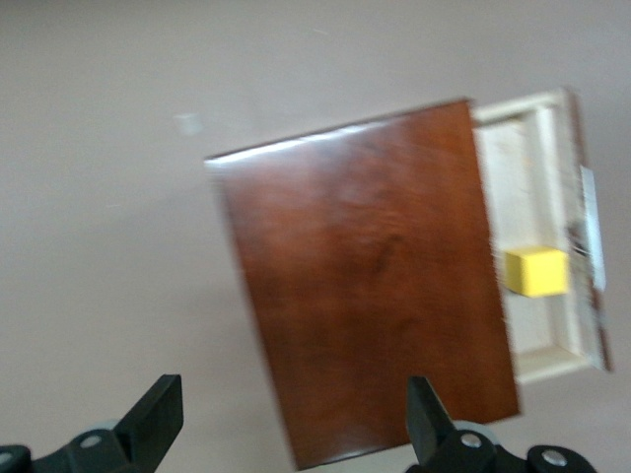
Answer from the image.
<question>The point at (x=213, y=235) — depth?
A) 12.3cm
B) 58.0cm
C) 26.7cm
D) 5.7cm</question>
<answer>B) 58.0cm</answer>
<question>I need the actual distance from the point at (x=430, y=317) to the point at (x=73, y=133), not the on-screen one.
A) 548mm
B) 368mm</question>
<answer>A) 548mm</answer>
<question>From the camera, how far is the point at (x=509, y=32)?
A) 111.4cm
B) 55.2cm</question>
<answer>B) 55.2cm</answer>
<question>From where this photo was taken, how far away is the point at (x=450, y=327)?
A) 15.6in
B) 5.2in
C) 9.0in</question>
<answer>A) 15.6in</answer>
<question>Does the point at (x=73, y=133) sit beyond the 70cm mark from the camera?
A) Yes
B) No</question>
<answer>B) No</answer>
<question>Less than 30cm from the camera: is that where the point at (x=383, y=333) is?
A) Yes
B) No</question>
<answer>B) No</answer>
